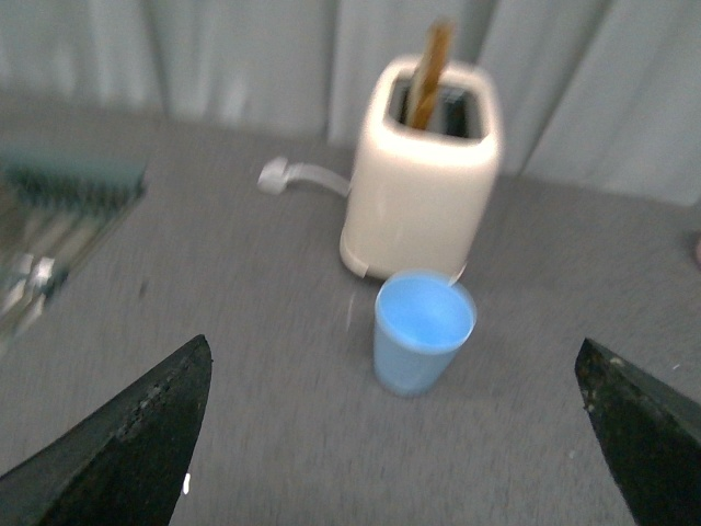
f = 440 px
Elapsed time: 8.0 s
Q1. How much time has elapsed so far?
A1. 8.0 seconds have elapsed.

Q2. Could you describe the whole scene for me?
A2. A grey surface stretches back to a pale, pleated curtain. A cream-coloured appliance that looks like a toaster stands on it with a white cord and plug beside it, and a blue cup sits in front. A blurry object with a dark green edge is at the left, and two dark gripper fingers reach in from the bottom corners.

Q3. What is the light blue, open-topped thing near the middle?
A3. It is a plain light blue cup.

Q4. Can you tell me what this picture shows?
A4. A light-coloured toaster with something brown sticking out of its top and a blue cup stand on a grey surface in front of a pale curtain, with dark gripper fingers at the lower edges.

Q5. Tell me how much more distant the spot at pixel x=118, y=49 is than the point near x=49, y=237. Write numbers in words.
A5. Thirteen centimetres

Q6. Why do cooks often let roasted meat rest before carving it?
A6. Resting helps the meat hold on to more of its juices when it is cut.

